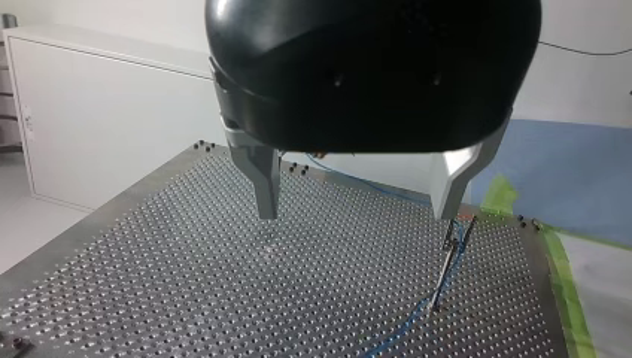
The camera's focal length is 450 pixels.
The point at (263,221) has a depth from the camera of 849 mm.
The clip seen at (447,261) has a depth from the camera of 667 mm.
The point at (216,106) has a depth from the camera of 1583 mm.
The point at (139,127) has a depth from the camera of 1690 mm.
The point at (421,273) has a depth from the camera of 779 mm.
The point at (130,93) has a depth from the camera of 1636 mm.
